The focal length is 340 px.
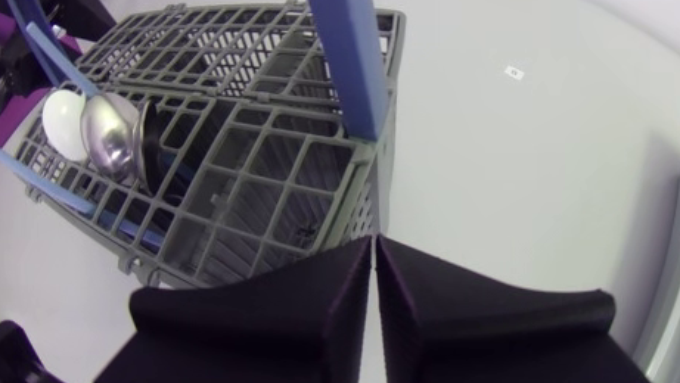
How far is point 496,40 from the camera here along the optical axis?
11.86 inches

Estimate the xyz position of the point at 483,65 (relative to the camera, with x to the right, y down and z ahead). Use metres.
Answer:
(0.136, -0.120, 0.284)

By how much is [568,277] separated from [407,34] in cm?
27.7

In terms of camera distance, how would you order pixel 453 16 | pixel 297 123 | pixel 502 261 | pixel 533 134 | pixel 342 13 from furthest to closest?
pixel 453 16 > pixel 533 134 > pixel 502 261 > pixel 297 123 > pixel 342 13

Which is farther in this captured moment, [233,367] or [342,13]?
[342,13]

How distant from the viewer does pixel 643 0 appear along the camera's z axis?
0.27 metres

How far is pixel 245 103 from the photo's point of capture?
0.12 meters

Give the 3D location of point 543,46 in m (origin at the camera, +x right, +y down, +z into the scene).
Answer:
(0.220, -0.156, 0.292)

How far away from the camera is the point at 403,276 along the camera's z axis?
6.4cm

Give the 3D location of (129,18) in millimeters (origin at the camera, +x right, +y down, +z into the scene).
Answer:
(-170, -127, 198)

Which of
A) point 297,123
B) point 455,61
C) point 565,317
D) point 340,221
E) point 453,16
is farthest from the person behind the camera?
point 453,16

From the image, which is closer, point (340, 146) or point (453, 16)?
point (340, 146)

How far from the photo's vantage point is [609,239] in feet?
0.61

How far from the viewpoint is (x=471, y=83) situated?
0.27 meters

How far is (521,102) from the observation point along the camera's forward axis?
10.13 inches

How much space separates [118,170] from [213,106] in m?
0.05

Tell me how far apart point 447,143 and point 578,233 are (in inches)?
4.83

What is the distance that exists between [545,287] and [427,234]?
8.8 cm

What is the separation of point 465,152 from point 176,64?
0.678 feet

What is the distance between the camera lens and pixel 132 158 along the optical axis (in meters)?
0.11

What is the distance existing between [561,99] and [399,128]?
16.1 cm

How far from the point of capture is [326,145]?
0.357ft

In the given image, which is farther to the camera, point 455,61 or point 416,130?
point 455,61
